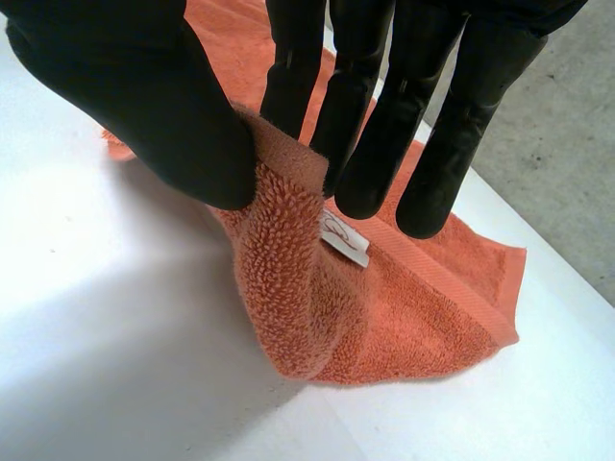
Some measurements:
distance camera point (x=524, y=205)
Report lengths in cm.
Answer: 59 centimetres
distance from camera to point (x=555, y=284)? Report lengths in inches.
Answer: 19 inches
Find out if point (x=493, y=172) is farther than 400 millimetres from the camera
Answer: yes
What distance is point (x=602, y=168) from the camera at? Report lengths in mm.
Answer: 525 millimetres
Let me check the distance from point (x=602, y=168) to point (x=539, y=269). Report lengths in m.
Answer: 0.18 metres
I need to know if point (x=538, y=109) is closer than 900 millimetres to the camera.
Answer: yes
